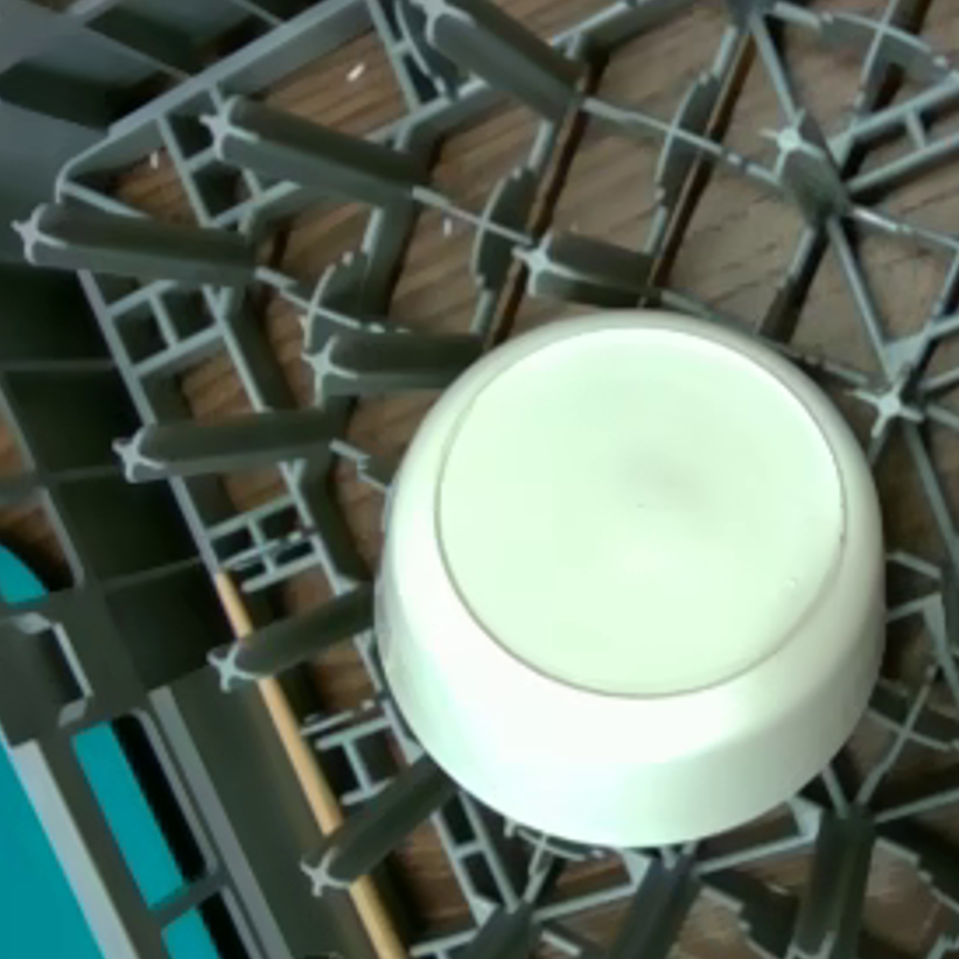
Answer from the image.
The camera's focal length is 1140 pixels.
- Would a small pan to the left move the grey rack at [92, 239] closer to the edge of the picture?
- no
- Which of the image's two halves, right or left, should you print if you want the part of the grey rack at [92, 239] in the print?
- left
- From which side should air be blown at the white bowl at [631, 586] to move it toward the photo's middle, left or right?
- right
